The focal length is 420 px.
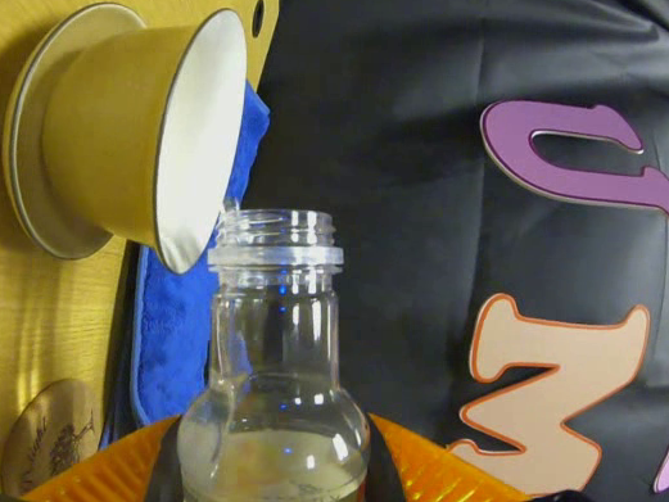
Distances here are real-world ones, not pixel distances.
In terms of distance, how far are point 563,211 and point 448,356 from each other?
0.945 feet

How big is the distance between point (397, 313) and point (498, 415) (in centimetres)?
21.2

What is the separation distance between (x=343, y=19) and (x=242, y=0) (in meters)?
0.227

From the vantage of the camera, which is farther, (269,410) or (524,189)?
(524,189)

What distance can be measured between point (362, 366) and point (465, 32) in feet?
1.798

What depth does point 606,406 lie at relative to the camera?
47.8cm

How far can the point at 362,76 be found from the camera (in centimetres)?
51.9

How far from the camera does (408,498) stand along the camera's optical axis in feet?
0.274

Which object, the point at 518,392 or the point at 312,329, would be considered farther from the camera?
the point at 518,392

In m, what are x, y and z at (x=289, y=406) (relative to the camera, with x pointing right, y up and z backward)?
(-0.011, -0.046, -0.100)

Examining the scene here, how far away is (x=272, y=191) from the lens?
1.741 ft

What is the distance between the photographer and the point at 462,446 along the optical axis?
46.5cm

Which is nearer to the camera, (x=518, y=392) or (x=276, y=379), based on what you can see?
(x=276, y=379)

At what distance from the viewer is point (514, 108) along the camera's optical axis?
1.773ft

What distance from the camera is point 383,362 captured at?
486 millimetres

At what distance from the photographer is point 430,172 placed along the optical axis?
53.3 cm

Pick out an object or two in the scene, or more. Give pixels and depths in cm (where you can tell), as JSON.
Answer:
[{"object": "round brown coaster", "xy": [49, 434]}, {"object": "teacup", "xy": [131, 131]}, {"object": "bottle", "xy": [272, 407], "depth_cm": 10.0}]

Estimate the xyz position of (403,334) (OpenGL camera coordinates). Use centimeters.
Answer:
(8.7, -11.6, -49.2)
